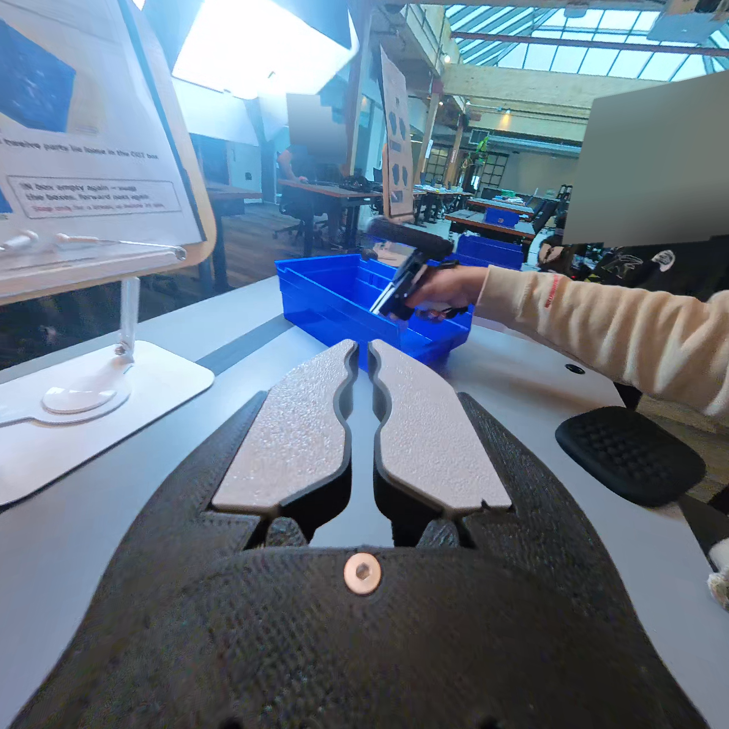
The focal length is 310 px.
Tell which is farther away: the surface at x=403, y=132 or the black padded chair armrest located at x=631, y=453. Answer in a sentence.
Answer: That's the surface at x=403, y=132.
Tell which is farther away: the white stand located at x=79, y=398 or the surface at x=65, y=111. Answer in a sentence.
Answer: That's the white stand located at x=79, y=398.
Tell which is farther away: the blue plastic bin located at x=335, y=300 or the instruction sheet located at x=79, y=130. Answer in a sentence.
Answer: That's the blue plastic bin.
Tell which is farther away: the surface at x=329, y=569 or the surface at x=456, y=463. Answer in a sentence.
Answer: That's the surface at x=456, y=463.
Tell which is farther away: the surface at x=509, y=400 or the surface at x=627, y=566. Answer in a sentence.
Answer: That's the surface at x=509, y=400.
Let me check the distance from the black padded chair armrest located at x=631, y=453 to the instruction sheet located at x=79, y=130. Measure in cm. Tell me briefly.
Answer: ~64.9 cm
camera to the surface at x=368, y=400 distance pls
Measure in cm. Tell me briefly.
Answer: Depth: 41.4 cm.
